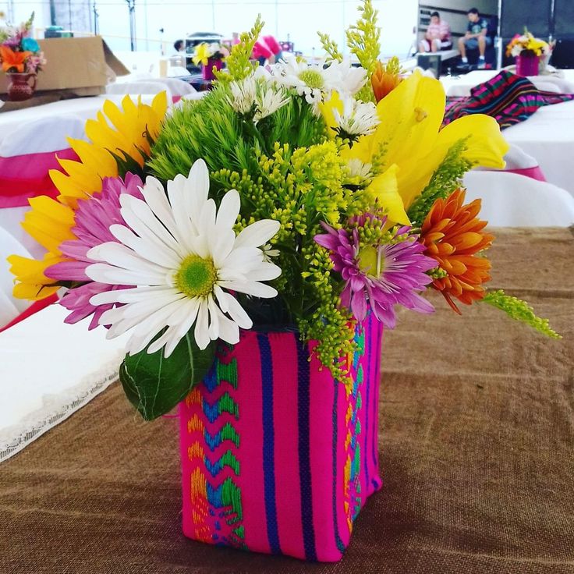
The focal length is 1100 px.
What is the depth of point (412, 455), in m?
0.914
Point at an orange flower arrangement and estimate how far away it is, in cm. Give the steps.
Location: (458, 249)
Opposite edges: (450, 196), (459, 313)
Size in the image = sqrt((459 - 450)^2 + (313 - 196)^2) = 117 px
Real size: about 7.4 cm
Depth = focal length * real size / size in the image = 1100 * 7.4 / 117 = 69.6 cm
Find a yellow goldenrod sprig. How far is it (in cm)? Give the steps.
Location: (519, 312)
Opposite edges: (487, 292), (561, 337)
Size in the image = sqrt((561 - 487)^2 + (337 - 292)^2) = 87 px
Real size: about 5.6 cm
Depth = focal length * real size / size in the image = 1100 * 5.6 / 87 = 70.8 cm
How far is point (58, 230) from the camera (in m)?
0.708
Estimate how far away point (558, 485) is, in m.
0.864
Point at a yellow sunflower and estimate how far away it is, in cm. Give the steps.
Location: (84, 184)
Opposite edges: (14, 295), (162, 92)
Size in the image = sqrt((162 - 14)^2 + (295 - 92)^2) = 251 px
Real size: about 16.5 cm
Depth = focal length * real size / size in the image = 1100 * 16.5 / 251 = 72.3 cm
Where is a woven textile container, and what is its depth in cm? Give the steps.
Location: (280, 446)
Opposite edges: (240, 547), (369, 317)
Size in the image = sqrt((369 - 240)^2 + (547 - 317)^2) = 264 px
Real size: about 18.1 cm
Depth = focal length * real size / size in the image = 1100 * 18.1 / 264 = 75.4 cm
